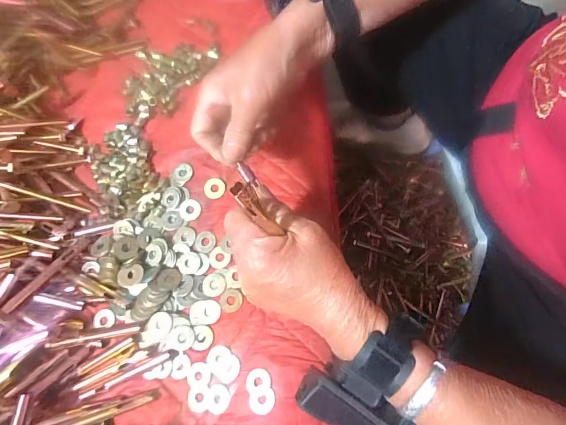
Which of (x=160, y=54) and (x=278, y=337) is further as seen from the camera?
(x=160, y=54)

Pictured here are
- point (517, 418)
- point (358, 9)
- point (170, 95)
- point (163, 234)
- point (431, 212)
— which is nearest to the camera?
point (517, 418)

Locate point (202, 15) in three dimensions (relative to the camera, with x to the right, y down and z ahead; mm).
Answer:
(-98, -243, 473)

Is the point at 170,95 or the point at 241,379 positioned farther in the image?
the point at 170,95

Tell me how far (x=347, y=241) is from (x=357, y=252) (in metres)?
0.03

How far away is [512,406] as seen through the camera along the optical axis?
259 millimetres

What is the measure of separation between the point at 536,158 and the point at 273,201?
215 mm

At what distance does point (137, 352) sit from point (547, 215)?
14.81 inches

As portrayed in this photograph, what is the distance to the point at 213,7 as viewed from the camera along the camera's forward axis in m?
0.47

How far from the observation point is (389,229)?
708 millimetres

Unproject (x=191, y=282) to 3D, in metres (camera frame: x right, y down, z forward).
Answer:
(-0.087, 0.066, 0.391)

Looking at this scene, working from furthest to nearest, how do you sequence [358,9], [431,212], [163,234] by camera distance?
[431,212], [163,234], [358,9]

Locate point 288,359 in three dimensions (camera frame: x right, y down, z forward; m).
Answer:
(0.006, 0.130, 0.361)

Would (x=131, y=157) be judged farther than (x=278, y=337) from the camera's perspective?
Yes

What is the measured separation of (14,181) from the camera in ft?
1.44

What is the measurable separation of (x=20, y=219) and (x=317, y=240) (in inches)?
12.05

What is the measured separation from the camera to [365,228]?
70.5 centimetres

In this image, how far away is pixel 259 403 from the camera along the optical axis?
0.36 metres

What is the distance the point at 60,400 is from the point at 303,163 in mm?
317

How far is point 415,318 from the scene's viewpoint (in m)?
0.72

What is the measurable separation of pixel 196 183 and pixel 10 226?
178mm

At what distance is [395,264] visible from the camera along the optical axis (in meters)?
0.70

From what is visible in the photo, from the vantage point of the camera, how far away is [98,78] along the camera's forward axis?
48.1cm
